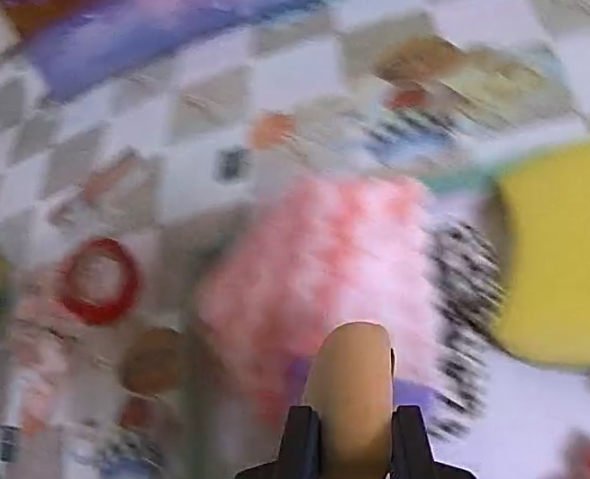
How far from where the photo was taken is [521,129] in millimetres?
286

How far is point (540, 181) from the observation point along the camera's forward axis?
227 mm

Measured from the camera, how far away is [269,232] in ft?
0.717

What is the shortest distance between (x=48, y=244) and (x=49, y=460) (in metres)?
0.167

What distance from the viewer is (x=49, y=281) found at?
350 millimetres

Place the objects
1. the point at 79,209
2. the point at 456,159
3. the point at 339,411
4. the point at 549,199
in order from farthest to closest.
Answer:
the point at 79,209, the point at 456,159, the point at 549,199, the point at 339,411

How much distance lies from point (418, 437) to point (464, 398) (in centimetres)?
11.4

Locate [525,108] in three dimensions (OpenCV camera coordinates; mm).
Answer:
(130, -77, 291)

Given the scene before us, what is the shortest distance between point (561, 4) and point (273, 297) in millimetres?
278

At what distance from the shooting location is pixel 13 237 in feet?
1.401

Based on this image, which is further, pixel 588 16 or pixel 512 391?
pixel 588 16

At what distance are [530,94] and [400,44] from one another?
0.098 meters

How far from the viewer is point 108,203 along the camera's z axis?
392 millimetres

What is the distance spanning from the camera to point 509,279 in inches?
8.42

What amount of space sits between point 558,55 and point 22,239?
1.373ft

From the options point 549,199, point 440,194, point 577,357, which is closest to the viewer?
point 577,357

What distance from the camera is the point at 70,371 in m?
0.325

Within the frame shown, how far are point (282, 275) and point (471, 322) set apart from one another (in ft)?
0.258

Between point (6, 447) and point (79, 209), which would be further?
point (79, 209)

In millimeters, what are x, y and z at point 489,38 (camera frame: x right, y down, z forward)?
(122, -132, 325)

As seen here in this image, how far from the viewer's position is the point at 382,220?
20.3cm

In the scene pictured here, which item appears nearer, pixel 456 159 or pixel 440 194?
pixel 440 194

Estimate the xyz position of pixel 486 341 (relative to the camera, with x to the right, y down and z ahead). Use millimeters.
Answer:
(87, 46, 238)
